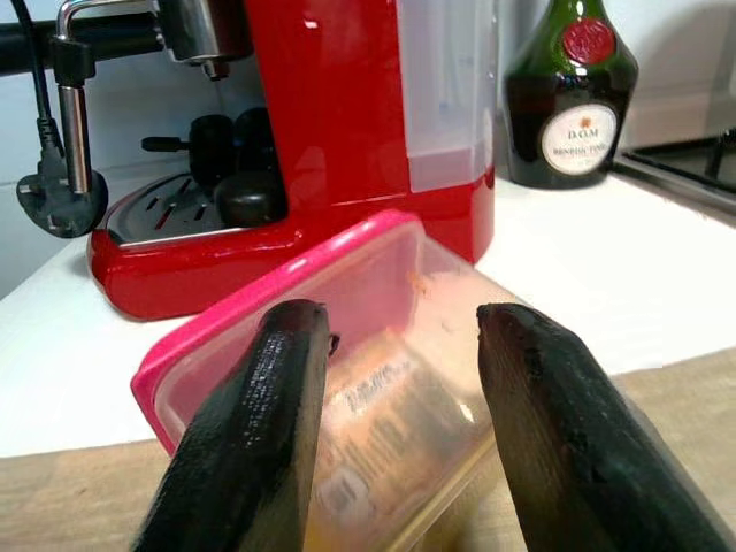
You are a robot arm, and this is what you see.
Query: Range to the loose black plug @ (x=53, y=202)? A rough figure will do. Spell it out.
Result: Eleven inches
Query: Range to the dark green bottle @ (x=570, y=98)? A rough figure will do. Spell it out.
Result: Fourteen inches
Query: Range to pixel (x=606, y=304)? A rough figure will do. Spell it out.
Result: Nine inches
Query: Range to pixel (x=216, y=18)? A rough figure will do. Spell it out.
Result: Eleven inches
